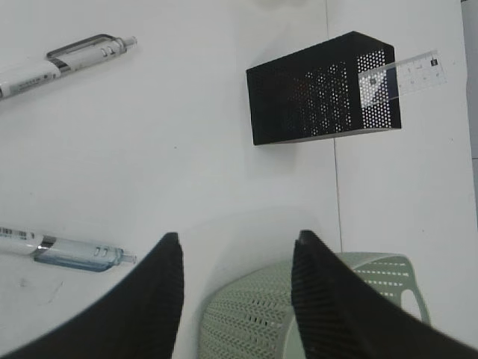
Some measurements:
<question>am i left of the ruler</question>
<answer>Yes</answer>
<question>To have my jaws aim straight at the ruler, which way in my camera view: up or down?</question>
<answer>Up</answer>
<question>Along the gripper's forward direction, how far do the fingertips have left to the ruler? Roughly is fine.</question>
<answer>21 centimetres</answer>
